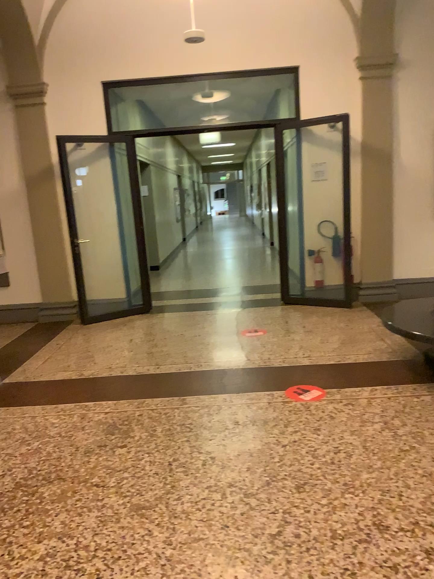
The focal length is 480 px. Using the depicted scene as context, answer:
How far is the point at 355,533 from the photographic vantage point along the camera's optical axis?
2080 mm

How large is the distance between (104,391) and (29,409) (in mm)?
564

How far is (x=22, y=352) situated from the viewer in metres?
4.97

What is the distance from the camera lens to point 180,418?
3.29 meters

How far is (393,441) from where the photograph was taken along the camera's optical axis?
2.81 m

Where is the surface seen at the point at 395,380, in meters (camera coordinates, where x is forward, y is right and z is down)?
(3.66, 1.37, 0.74)

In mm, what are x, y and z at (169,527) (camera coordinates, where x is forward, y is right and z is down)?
(2201, -213, 1118)

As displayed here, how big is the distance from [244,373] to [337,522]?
6.27ft

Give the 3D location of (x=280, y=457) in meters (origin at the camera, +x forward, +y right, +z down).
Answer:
(2.73, 0.37, 0.99)

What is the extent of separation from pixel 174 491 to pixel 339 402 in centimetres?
142

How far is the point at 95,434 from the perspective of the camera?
10.3 feet

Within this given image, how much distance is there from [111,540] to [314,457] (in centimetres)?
118

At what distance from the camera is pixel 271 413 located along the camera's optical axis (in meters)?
3.27

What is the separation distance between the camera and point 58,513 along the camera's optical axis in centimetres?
235

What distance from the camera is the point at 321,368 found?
3.99 m

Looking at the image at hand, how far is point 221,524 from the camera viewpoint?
219 cm

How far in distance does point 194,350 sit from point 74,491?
88.7 inches
